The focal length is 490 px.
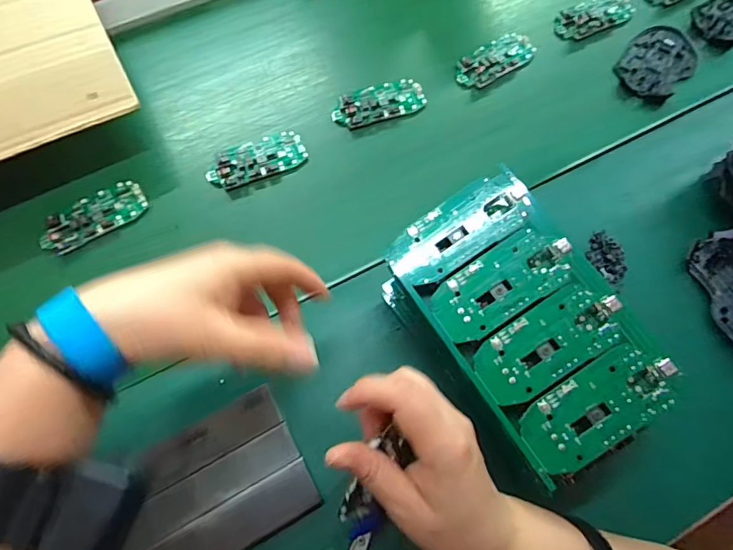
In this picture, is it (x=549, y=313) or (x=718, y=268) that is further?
(x=718, y=268)

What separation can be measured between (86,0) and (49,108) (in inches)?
4.59

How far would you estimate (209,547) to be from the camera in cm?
34.9

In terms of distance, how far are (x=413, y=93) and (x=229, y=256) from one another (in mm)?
335

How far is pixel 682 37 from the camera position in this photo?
0.559m

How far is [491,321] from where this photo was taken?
1.066 feet

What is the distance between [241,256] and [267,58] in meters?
0.360

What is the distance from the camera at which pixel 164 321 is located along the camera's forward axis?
0.799 ft

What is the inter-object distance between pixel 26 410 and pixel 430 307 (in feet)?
0.762

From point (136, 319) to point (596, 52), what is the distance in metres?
0.560

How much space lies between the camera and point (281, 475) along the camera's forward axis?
0.371m

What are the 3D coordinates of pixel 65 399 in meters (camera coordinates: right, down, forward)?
(-0.143, 0.059, 0.231)

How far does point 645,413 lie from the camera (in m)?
0.296

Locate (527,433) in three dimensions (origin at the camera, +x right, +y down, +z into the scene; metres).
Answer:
(0.101, 0.099, 0.304)

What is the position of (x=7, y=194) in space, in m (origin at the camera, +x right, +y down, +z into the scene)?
(-0.360, -0.081, 0.489)

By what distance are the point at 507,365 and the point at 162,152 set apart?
39.8 centimetres

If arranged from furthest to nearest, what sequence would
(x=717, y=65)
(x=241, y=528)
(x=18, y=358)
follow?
(x=717, y=65), (x=241, y=528), (x=18, y=358)

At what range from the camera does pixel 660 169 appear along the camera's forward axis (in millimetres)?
499

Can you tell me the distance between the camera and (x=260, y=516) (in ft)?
1.189

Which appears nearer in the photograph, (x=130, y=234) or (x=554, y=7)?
(x=130, y=234)

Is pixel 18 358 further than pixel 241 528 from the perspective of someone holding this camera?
No

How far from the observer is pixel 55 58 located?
44.9 cm

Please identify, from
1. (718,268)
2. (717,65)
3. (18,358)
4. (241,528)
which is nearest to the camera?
(18,358)
